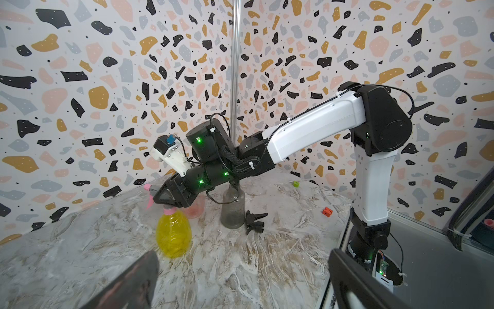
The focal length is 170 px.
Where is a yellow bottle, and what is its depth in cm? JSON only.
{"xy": [174, 233], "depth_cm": 43.5}
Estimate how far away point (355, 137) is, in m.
0.39
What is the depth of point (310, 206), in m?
0.68
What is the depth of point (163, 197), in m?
0.39
